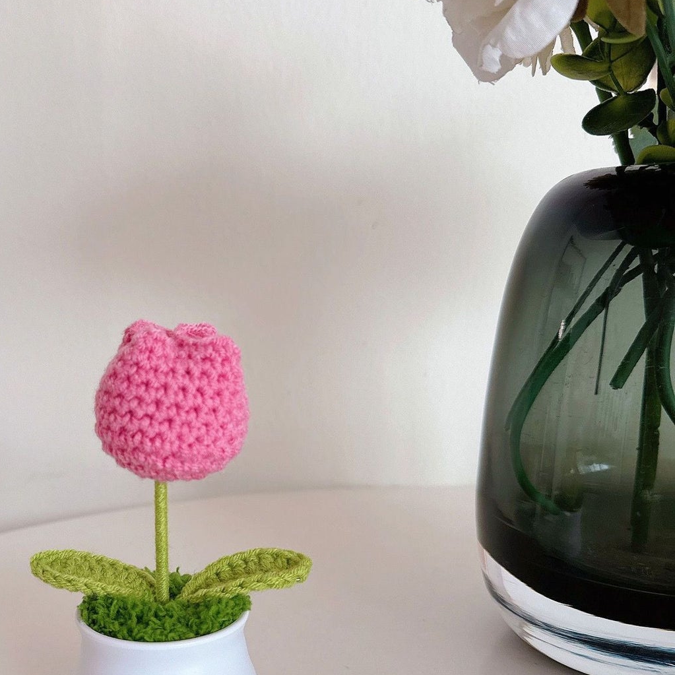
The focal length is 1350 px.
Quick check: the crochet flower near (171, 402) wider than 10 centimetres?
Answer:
No.
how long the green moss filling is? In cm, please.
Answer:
5.1 centimetres.
